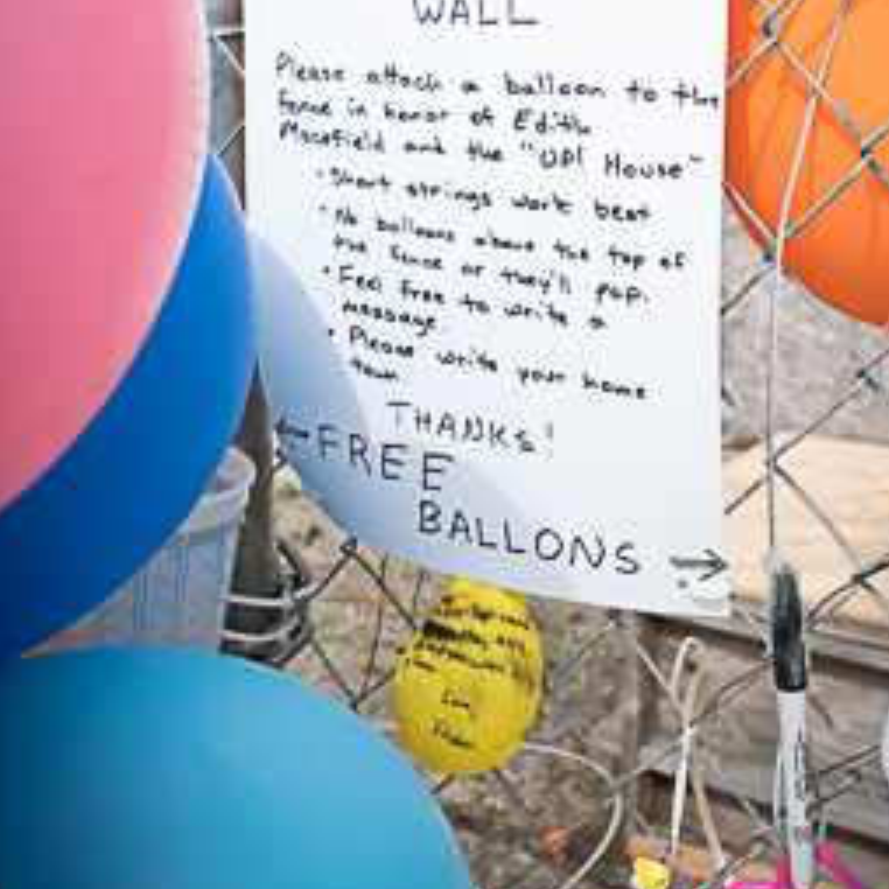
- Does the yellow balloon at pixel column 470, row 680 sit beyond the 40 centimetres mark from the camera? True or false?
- true
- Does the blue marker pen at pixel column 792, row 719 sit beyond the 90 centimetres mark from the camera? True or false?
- false
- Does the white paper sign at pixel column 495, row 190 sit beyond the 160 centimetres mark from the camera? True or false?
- false
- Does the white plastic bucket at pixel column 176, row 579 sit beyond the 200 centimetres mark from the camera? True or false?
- false
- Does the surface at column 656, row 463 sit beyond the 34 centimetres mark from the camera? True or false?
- true
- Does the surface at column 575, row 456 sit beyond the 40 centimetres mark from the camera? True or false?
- true
